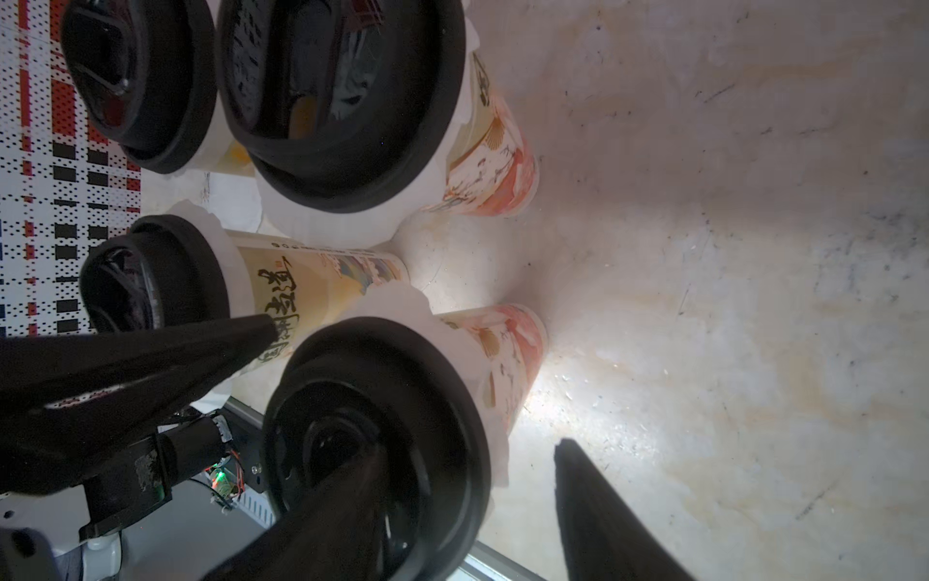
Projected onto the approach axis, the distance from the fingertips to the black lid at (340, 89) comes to 4.4cm.
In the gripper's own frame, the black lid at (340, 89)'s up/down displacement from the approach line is 9.3cm up.
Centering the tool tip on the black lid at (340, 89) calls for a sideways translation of 3.8cm left.
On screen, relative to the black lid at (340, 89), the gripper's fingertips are lower.
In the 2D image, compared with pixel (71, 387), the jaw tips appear lower.
